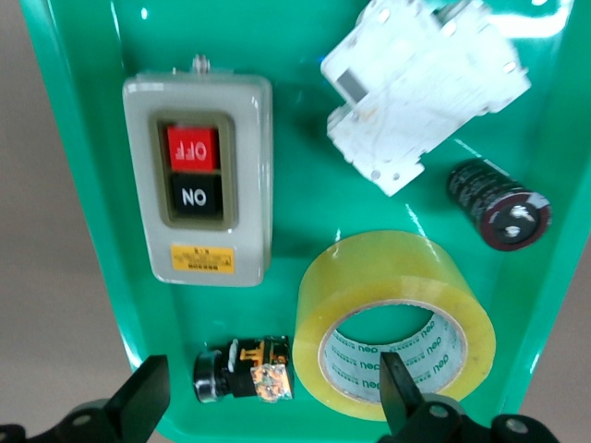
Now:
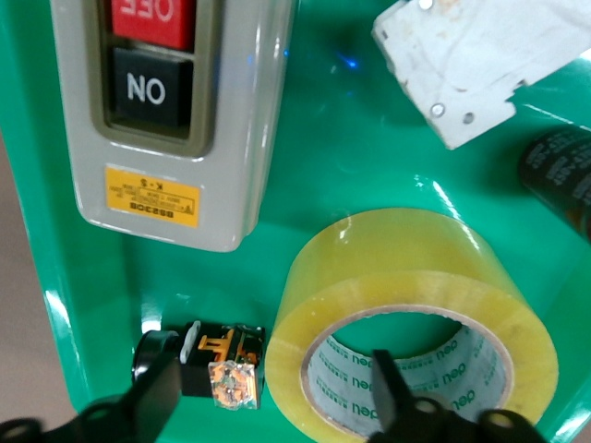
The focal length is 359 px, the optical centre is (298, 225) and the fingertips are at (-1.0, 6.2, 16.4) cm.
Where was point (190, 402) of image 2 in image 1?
[240, 402]
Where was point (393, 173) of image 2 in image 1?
[362, 207]
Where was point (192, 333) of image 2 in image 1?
[233, 349]
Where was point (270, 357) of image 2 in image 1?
[295, 356]
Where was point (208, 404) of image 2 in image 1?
[254, 401]
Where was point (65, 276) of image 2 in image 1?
[137, 321]
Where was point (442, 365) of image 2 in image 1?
[426, 341]
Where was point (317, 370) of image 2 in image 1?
[331, 359]
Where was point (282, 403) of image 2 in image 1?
[310, 387]
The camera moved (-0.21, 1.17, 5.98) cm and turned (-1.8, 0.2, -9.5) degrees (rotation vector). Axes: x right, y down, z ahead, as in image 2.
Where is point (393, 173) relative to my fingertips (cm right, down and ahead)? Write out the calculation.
In image 1: (362, 207)
Lens distortion: small
Corrected for the turn = (362, 207) rotated by (1.8, -0.2, 9.5) degrees = (364, 206)
Parallax in y = 206 - 173 = 33 px
Pixels from centre = 206 - 225 = -19 px
Depth = (focal length * move down - pixels from centre * move ahead) / parallax = (359 * 1.17 - (-19) * 5.98) / 33 = (420.03 - (-113.62)) / 33 = 533.65 / 33 = 16.2 cm
Right of the camera = (x - centre x) * depth / focal length = (393 - 298) * 16.2 / 359 = 4.3 cm
Down from the camera = (y - centre y) * depth / focal length = (173 - 225) * 16.2 / 359 = -2.3 cm
Offset = (right, down, depth) - fingertips = (4.3, -2.3, 16.2) - (-1.0, 6.2, 16.4) = (5.3, -8.5, -0.2) cm
Would closing now pinch that exact spot? no
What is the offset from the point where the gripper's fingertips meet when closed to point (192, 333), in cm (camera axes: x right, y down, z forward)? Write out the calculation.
In image 1: (233, 349)
Lens distortion: small
Corrected for the turn = (233, 349) rotated by (1.8, -0.2, 9.5) degrees = (214, 324)
Parallax in x = 214 - 192 = 22 px
Pixels from centre = 214 - 298 = -84 px
Depth = (focal length * move right - pixels from centre * move ahead) / parallax = (359 * (-0.21) - (-84) * 5.98) / 22 = (-75.39 - (-502.32)) / 22 = 426.93 / 22 = 19.4 cm
Right of the camera = (x - centre x) * depth / focal length = (192 - 298) * 19.4 / 359 = -5.7 cm
Down from the camera = (y - centre y) * depth / focal length = (333 - 225) * 19.4 / 359 = 5.8 cm
Offset = (right, down, depth) - fingertips = (-5.7, 5.8, 19.4) - (-1.0, 6.2, 16.4) = (-4.7, -0.4, 3.0) cm
Would closing now pinch that exact spot? no
